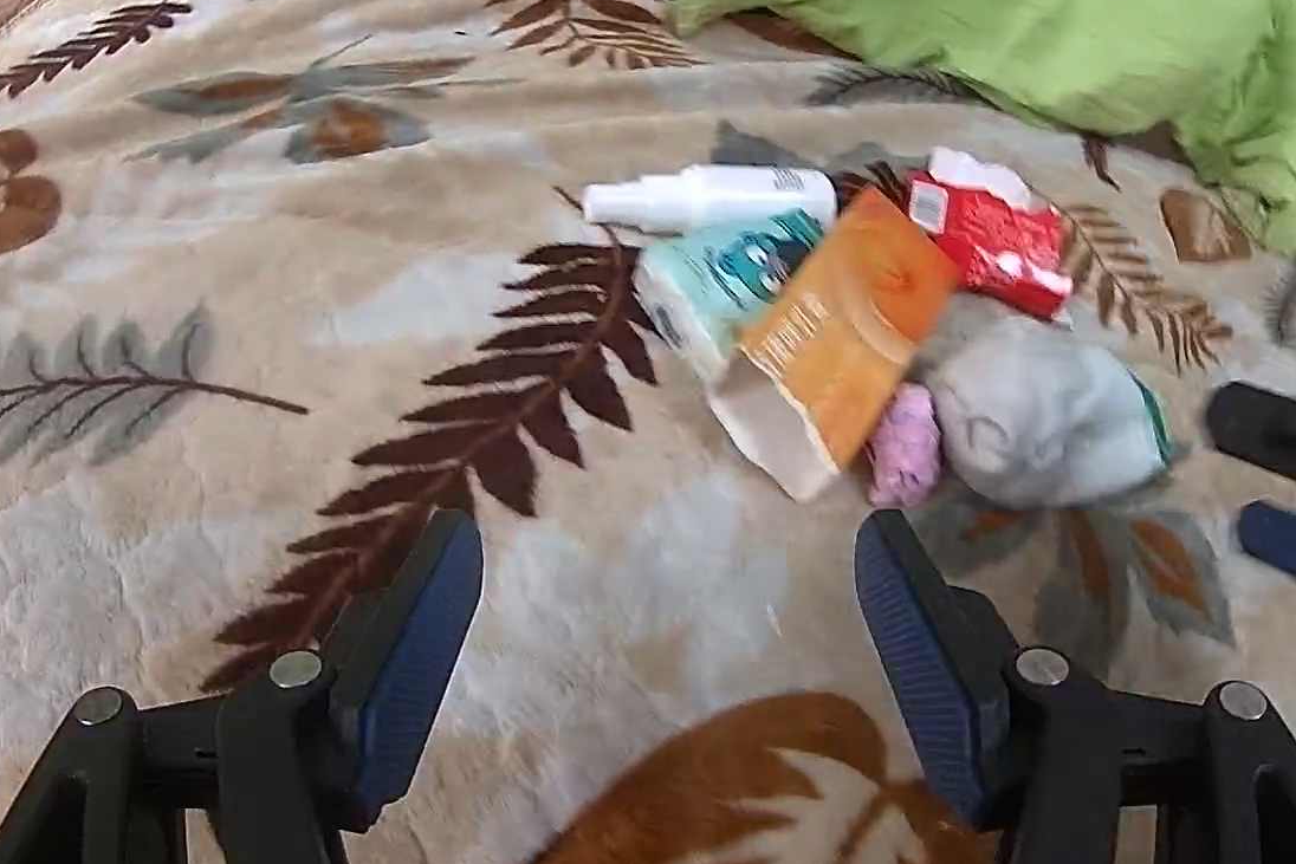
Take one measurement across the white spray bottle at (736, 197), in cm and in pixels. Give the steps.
Real size ~ 10.1 cm
Edges: (582, 204), (836, 194)
Size in pixels = sqrt((836 - 582)**2 + (204 - 194)**2) = 254 px
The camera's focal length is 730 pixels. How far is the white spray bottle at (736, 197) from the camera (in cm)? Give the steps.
Distance = focal length * real size / size in pixels = 730 * 10.1 / 254 = 29.0 cm
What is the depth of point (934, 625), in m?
0.084
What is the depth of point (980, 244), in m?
0.323
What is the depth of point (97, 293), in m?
0.187
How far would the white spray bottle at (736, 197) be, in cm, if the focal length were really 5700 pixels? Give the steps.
Distance = focal length * real size / size in pixels = 5700 * 10.1 / 254 = 226.7 cm
